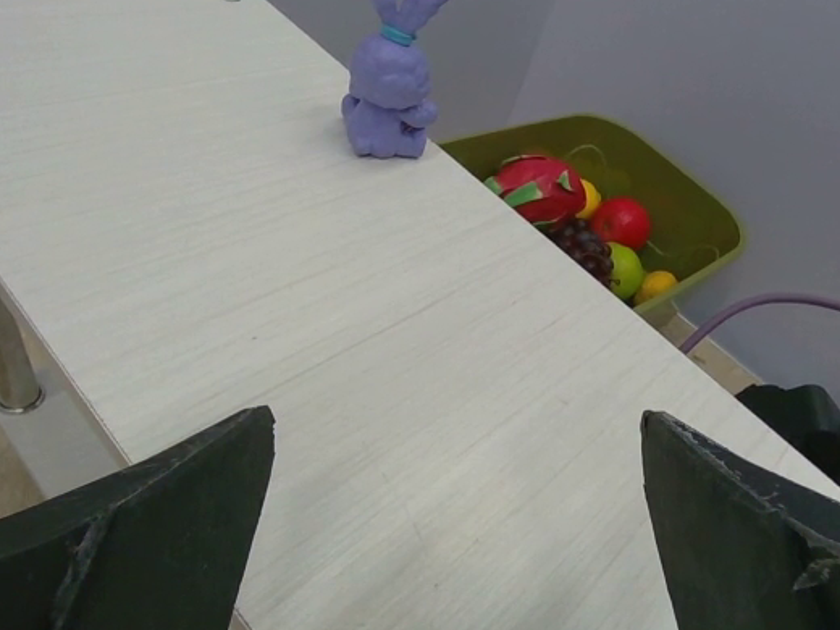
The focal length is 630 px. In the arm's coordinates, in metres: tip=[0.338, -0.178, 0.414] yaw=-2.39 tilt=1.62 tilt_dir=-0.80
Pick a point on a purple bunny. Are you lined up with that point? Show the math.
Purple bunny: pixel (390, 110)
Going straight down, the gripper lands at: (406, 527)
Error right in the image ≈ -0.031 m
Error up in the image ≈ 0.185 m
Image right, in the arm's axes = (cos(yaw), sin(yaw)) = (cos(-2.39), sin(-2.39)) = (-0.731, -0.683)
Image up, in the arm's axes = (-sin(yaw), cos(yaw)) = (0.683, -0.731)
Move = error right * image right + error up * image up = -0.031 * (-0.731, -0.683) + 0.185 * (0.683, -0.731) = (0.149, -0.114) m
Goal = tip + move = (0.338, -0.178) + (0.149, -0.114) = (0.487, -0.292) m
Distance to move = sqrt(0.149^2 + (-0.114)^2) = 0.188 m
Lined up (within 0.02 m)? 0.188 >= 0.02, so no
